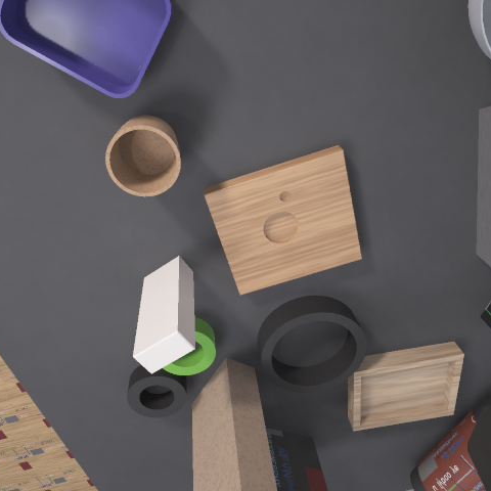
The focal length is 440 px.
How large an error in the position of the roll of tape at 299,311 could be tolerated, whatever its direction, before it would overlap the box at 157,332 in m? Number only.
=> 0.08
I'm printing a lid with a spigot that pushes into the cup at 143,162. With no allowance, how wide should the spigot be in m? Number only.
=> 0.04
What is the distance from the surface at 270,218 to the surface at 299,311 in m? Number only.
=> 0.09
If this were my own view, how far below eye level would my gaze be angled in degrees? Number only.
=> 60
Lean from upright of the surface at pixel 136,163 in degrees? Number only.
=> 90
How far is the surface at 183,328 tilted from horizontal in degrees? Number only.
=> 89
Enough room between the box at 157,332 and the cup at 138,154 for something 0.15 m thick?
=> Nope
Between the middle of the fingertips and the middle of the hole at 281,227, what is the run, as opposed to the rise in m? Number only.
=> 0.10
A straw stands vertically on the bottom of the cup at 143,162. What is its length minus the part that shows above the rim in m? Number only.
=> 0.03
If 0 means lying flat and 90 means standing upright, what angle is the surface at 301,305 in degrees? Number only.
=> 90
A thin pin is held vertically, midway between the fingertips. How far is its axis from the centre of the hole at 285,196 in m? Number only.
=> 0.08
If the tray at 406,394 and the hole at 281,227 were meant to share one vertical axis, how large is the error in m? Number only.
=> 0.23
